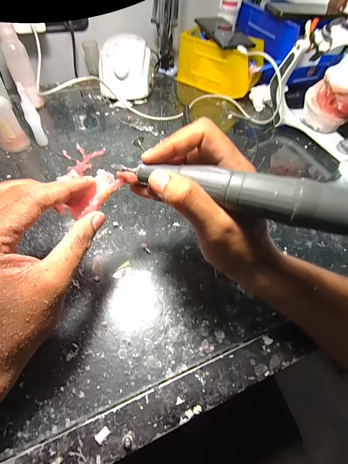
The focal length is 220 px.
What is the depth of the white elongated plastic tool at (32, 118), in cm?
34.0
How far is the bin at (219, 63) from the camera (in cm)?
49.4
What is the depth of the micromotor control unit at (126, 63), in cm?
45.7
